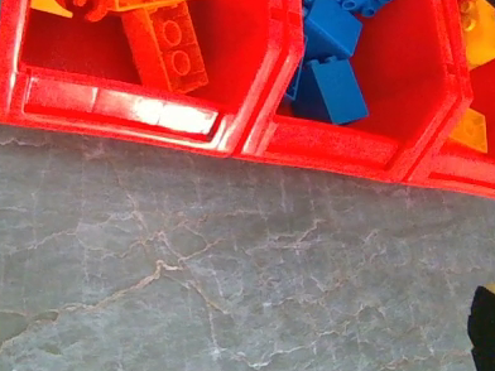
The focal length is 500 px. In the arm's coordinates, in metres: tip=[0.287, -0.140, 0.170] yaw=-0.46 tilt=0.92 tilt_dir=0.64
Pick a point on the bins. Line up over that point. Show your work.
Bins: at (137, 104)
Where the gripper would land: (49, 309)
Gap right in the image ~ 0.022 m
Gap up in the image ~ 0.089 m
Image right, in the arm's axes = (cos(yaw), sin(yaw)) = (cos(-0.46), sin(-0.46)) = (0.896, -0.444)
Image up, in the arm's axes = (-sin(yaw), cos(yaw)) = (0.444, 0.896)
Move = gap right * image right + gap up * image up = 0.022 * (0.896, -0.444) + 0.089 * (0.444, 0.896) = (0.059, 0.070) m
New position = tip + move = (0.287, -0.140) + (0.059, 0.070) = (0.346, -0.070) m
Distance to move = sqrt(0.059**2 + 0.070**2) = 0.092 m
Lined up before moving (within 0.02 m)? 0.092 >= 0.02, so no
